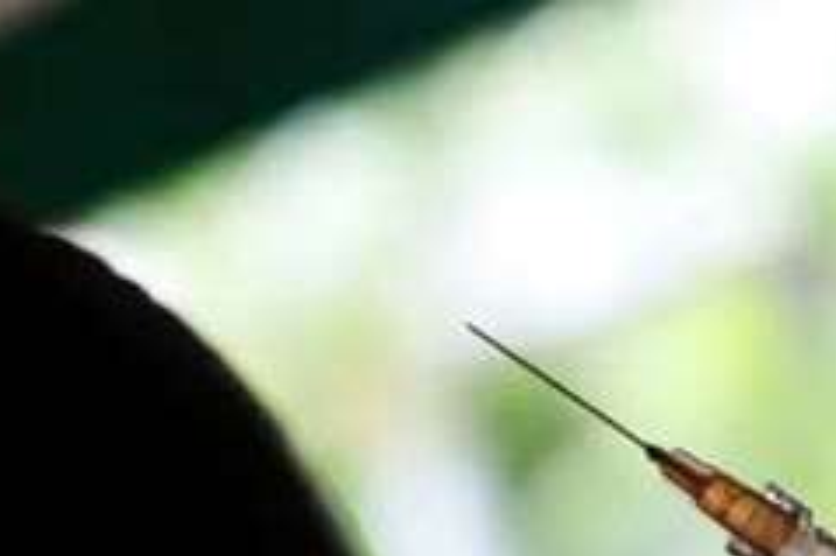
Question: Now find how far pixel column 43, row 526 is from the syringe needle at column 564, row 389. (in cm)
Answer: Roughly 6 cm.

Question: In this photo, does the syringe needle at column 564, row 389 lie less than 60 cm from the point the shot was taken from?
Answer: Yes.

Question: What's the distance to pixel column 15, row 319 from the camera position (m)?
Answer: Its depth is about 0.36 m.

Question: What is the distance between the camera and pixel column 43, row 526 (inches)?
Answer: Estimated at 14 in.

